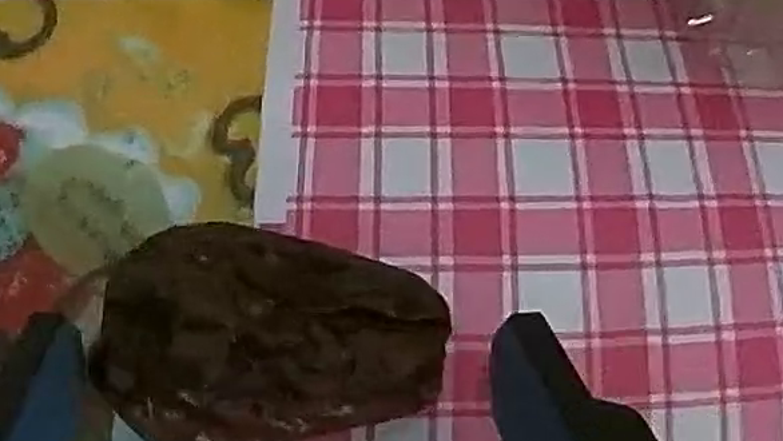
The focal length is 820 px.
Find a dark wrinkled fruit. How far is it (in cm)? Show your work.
Position in the image: (269, 356)
Opposite edges: (97, 321), (444, 372)
Apparent span = √((444 - 97)² + (372 - 321)²) = 351 px
Real span ≈ 5.3 cm
Depth = focal length × real span / apparent span = 820 × 5.3 / 351 = 12.4 cm
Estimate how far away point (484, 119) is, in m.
0.158
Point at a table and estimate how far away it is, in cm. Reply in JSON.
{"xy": [551, 110], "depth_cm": 15.8}
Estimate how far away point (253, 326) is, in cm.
11.7
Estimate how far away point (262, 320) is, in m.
0.118
